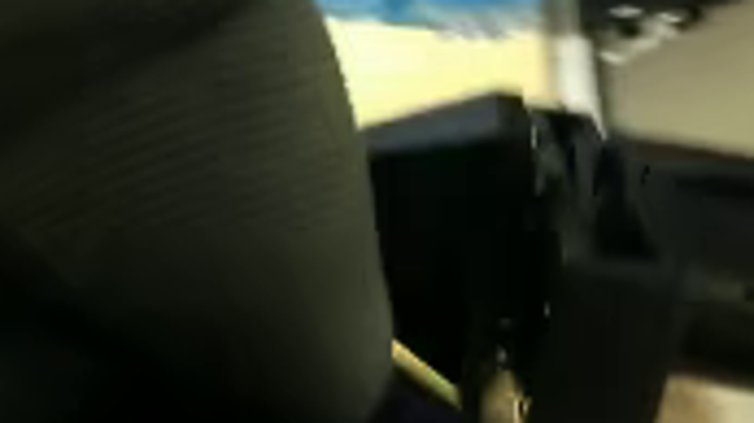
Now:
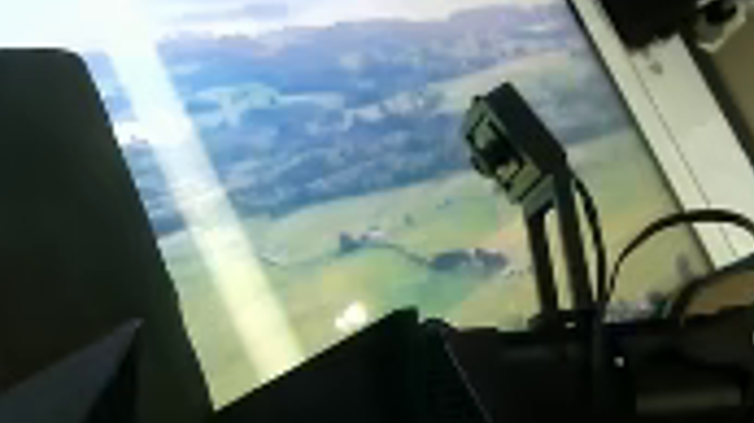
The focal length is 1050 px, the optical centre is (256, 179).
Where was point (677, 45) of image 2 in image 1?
[579, 46]
